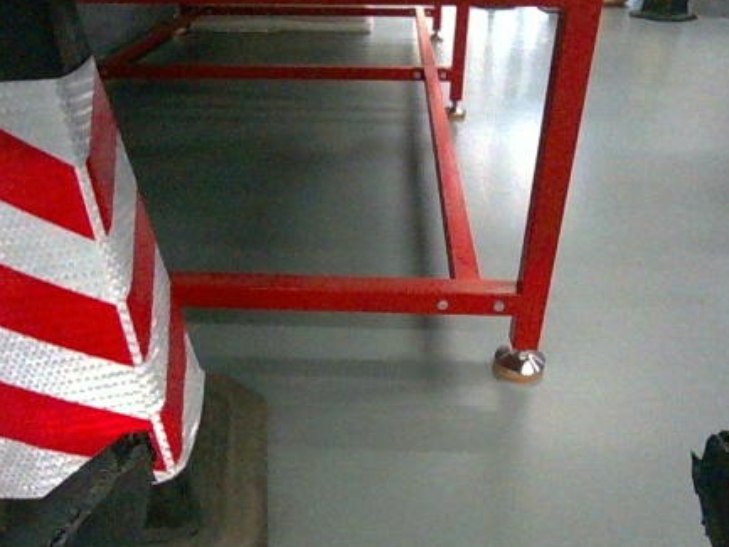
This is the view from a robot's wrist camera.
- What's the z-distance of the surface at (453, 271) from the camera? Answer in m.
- About 1.054 meters from the camera.
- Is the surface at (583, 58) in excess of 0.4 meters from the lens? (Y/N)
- Y
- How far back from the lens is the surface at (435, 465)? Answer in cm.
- About 87.6 centimeters from the camera.
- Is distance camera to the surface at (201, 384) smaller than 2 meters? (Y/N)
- Y
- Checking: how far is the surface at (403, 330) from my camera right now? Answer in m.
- Its depth is about 1.144 meters.
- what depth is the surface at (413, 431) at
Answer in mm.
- I'd say 931 millimeters.
